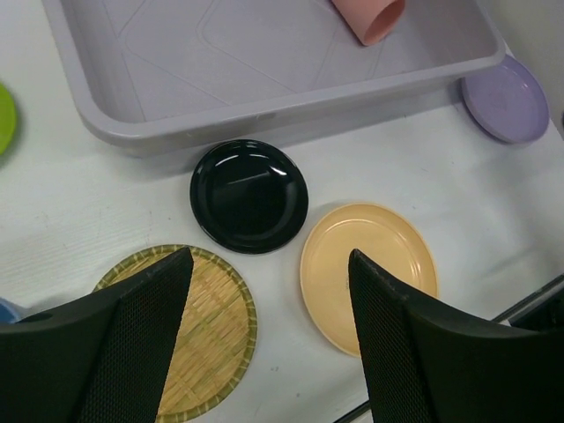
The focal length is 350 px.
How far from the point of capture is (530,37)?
0.70 meters

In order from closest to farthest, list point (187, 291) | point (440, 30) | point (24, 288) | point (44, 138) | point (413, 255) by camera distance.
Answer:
point (187, 291) → point (24, 288) → point (44, 138) → point (413, 255) → point (440, 30)

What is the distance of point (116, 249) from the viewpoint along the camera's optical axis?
15.02 inches

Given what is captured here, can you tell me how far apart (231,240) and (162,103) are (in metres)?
0.20

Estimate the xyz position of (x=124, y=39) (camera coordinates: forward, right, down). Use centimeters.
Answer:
(45.5, -20.9, -23.3)

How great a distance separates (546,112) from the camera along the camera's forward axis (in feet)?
2.16

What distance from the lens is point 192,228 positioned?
41.4 cm

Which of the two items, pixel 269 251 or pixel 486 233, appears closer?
pixel 269 251

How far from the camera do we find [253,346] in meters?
0.38

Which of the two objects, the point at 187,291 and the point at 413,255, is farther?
the point at 413,255

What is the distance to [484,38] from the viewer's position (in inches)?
21.11

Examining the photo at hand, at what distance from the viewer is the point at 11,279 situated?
1.131ft

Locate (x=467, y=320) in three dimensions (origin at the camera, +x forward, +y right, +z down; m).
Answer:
(0.076, 0.041, 0.023)

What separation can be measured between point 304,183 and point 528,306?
0.40m

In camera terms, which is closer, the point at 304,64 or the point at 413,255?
the point at 413,255

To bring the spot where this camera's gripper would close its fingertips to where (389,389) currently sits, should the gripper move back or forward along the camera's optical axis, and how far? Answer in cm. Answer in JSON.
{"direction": "back", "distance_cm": 6.1}

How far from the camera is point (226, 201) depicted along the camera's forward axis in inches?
16.79

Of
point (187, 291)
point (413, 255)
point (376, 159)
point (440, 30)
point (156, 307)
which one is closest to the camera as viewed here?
point (156, 307)

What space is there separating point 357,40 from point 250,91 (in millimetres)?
228

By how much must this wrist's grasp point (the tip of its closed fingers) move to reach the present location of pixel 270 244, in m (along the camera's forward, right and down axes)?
(0.273, -0.007, 0.020)

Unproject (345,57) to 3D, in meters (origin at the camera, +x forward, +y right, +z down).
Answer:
(0.560, 0.104, -0.255)

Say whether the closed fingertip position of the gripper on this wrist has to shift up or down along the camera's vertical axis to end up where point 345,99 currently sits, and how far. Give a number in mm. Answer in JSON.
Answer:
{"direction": "up", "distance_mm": 152}

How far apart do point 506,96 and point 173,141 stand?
0.63 metres

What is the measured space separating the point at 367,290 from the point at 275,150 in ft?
1.20

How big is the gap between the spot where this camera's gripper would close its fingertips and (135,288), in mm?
64

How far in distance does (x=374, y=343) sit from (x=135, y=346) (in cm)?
6.7

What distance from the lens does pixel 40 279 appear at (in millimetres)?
352
